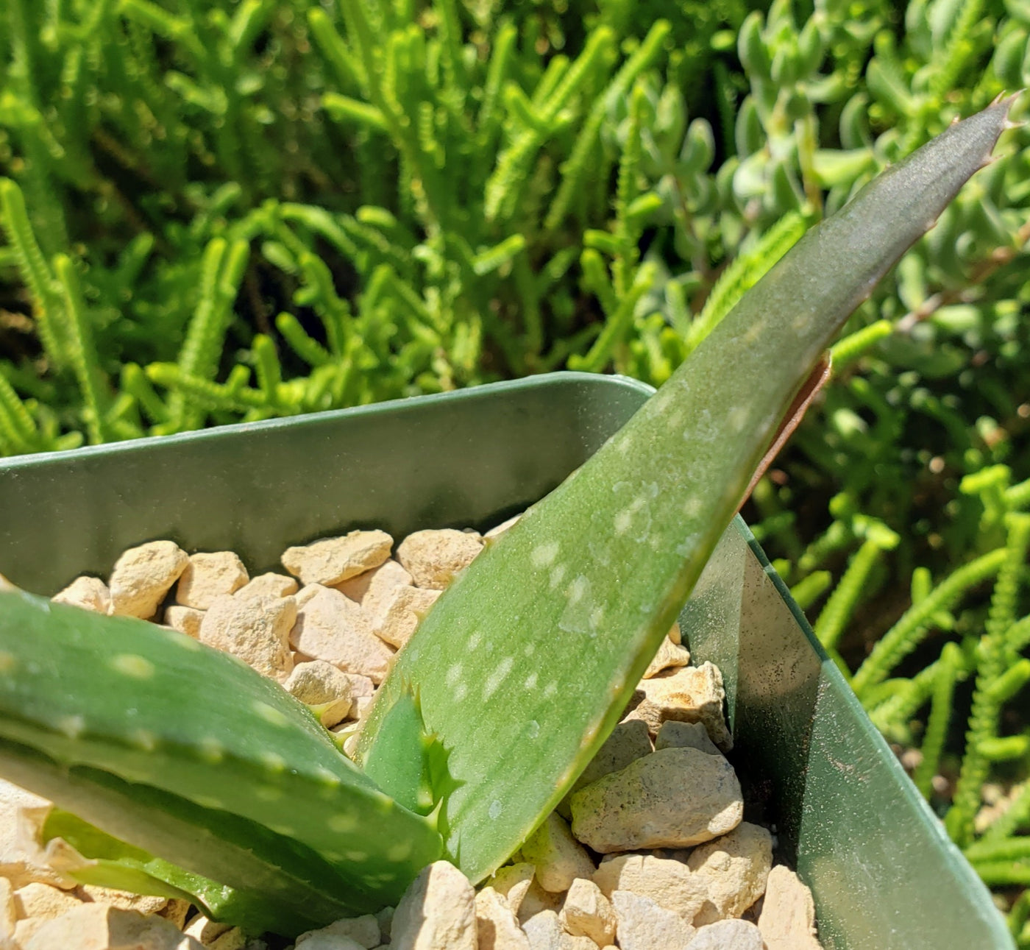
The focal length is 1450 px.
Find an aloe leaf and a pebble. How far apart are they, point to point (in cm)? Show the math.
Aloe leaf: pixel (636, 527), depth ≈ 14.2 cm
Pebble: pixel (659, 803), depth ≈ 15.9 cm
Difference in the image plane ≈ 3.1 cm
Depth difference = 15.9 − 14.2 = 1.7 cm
Straight-line distance = √(difference in the image plane² + depth difference²) = √(3.1² + 1.7²) = 3.5 cm
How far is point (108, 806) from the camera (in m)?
0.128
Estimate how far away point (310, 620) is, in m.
0.189
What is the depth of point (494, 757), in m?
0.149
